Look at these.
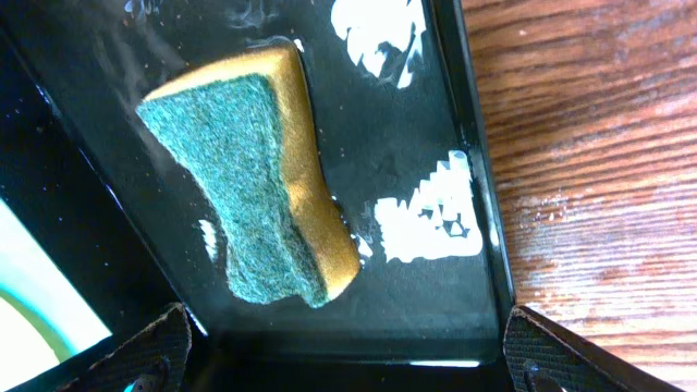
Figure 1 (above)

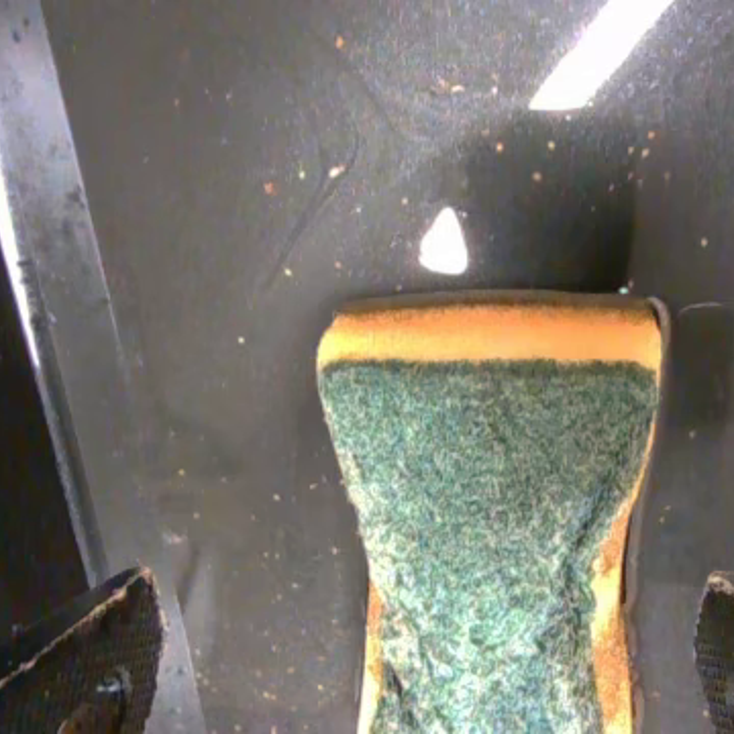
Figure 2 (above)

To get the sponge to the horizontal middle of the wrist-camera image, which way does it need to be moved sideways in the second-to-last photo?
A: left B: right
B

